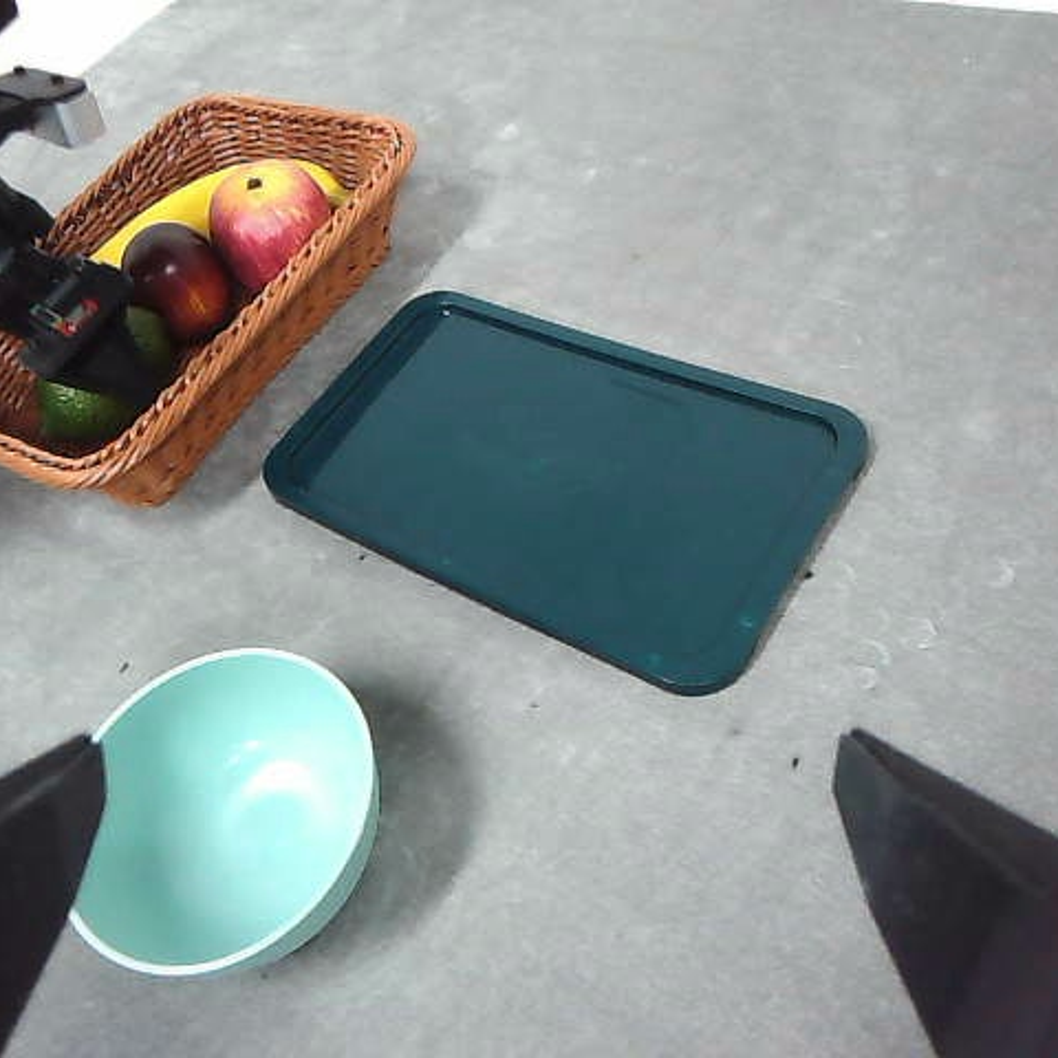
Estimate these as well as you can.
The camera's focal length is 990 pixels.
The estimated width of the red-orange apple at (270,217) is seven centimetres.
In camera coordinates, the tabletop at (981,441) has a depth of forty-four centimetres.
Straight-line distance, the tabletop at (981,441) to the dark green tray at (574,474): eighteen centimetres.
